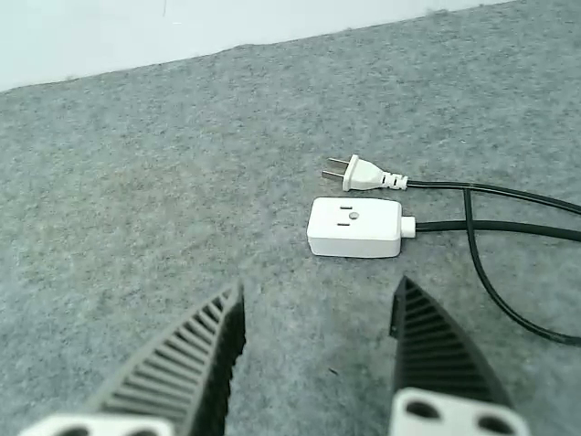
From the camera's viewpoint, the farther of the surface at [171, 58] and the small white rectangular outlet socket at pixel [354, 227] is the surface at [171, 58].
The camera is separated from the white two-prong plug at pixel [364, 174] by 265 millimeters.
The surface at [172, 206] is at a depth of 290 millimeters.
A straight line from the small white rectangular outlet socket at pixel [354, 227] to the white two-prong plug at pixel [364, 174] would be 53 millimeters long.
